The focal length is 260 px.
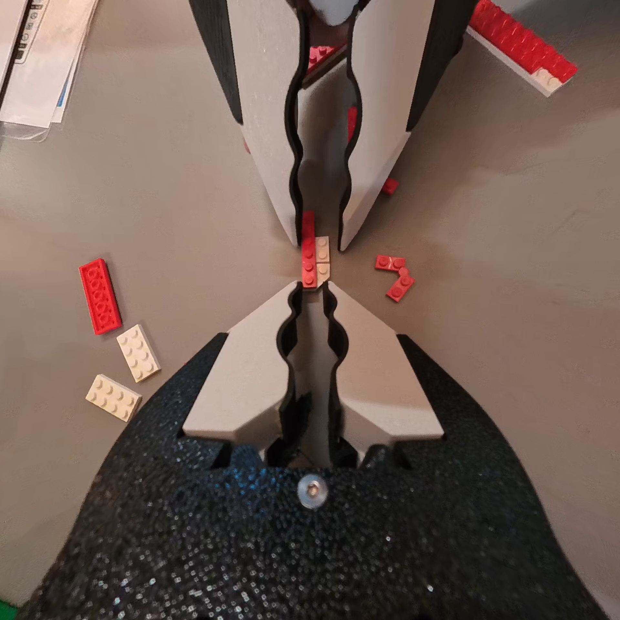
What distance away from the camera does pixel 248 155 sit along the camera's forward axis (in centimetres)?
17.4

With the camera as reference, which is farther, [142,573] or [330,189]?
[330,189]

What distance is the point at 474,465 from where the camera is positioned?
2.26 inches

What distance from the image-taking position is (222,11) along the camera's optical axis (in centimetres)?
8.9

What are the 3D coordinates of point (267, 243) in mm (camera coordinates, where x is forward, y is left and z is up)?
(163, 26, 42)

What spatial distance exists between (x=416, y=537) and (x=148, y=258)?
0.19m

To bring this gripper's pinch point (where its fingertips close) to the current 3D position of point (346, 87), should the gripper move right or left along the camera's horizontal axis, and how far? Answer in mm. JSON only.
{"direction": "right", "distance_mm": 24}

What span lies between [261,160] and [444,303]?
0.12 metres

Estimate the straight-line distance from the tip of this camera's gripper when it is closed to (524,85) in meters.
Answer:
0.18

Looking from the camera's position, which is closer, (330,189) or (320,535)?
(320,535)

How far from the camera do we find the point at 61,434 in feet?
0.53

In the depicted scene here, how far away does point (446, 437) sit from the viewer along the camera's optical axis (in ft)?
0.21

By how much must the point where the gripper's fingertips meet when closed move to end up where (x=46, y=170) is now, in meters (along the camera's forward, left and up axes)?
(0.041, 0.196, 0.088)

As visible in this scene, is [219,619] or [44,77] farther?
[44,77]

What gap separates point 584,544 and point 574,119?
0.22m

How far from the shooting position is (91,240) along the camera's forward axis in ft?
0.59

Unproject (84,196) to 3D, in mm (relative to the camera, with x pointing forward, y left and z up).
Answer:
(185, 160, 81)

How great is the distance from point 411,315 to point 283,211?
9.0cm

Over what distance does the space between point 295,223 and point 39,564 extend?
247 mm

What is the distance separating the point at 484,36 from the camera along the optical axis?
159 mm

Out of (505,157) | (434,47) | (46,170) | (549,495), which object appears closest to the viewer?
(434,47)

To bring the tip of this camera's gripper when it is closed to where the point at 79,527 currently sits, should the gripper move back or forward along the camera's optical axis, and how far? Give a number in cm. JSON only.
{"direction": "back", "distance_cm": 10.4}

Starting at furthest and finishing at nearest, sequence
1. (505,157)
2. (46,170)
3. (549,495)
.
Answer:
(46,170) → (505,157) → (549,495)

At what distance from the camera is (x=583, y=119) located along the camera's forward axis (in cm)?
14.9

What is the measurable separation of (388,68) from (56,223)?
229mm

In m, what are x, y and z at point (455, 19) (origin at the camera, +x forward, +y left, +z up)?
(0.084, -0.047, 0.093)

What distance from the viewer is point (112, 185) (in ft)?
0.60
